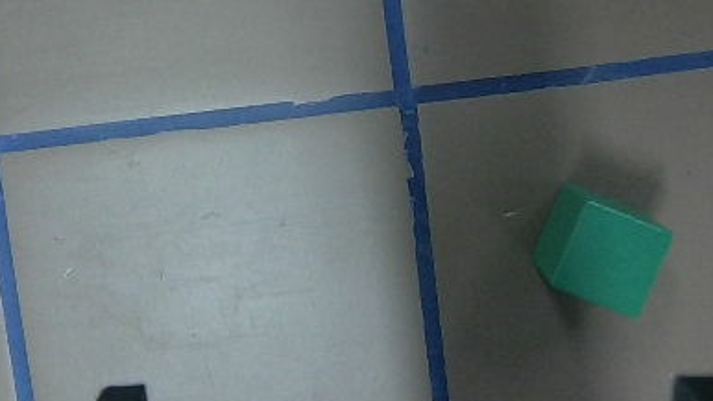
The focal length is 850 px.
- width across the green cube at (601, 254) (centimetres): 6.1
